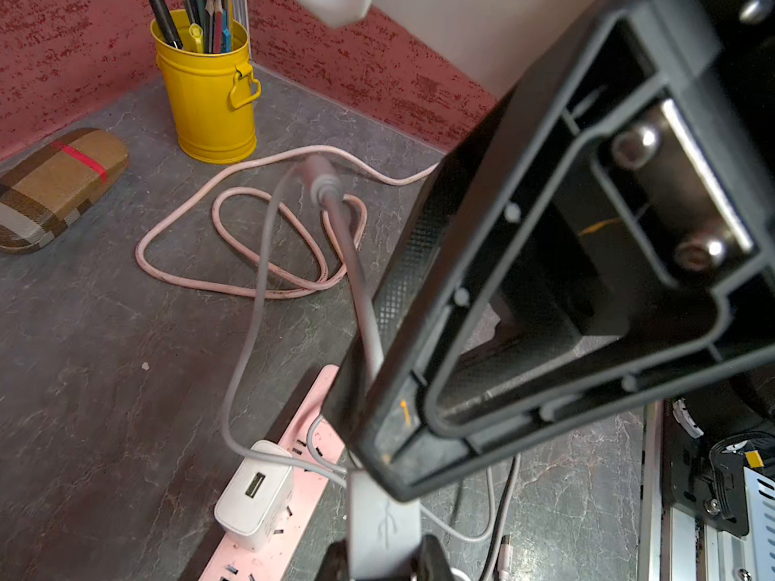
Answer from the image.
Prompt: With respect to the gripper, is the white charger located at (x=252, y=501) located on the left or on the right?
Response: left

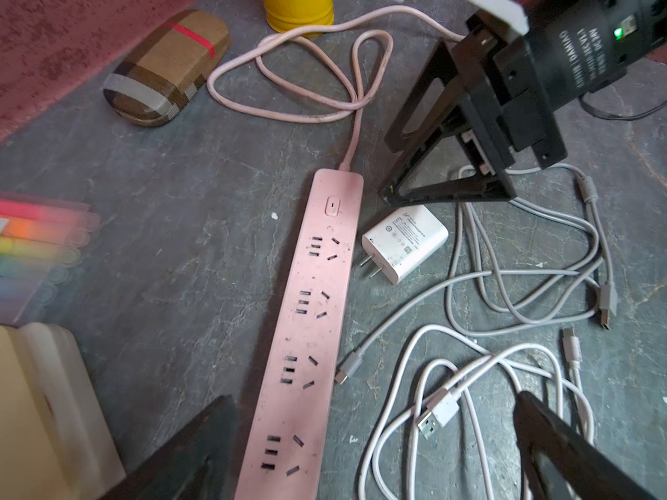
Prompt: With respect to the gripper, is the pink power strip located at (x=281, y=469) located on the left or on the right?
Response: left

